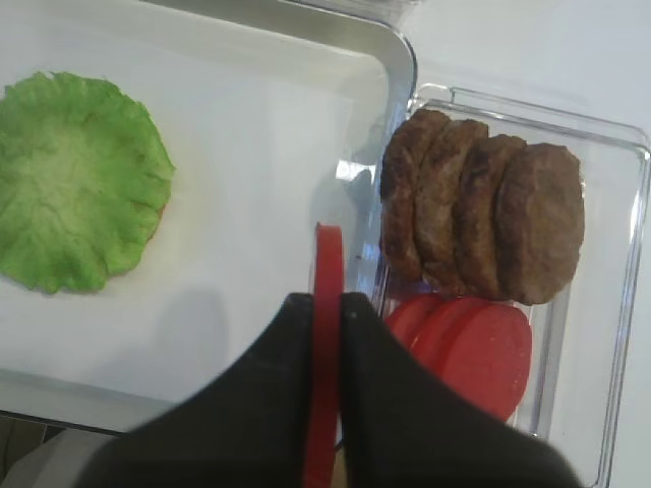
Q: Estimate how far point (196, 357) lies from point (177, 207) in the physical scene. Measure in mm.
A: 88
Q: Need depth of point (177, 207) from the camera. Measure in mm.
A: 295
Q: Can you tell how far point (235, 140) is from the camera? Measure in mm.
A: 302
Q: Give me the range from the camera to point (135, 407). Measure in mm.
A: 283
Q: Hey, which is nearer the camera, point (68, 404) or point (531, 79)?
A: point (68, 404)
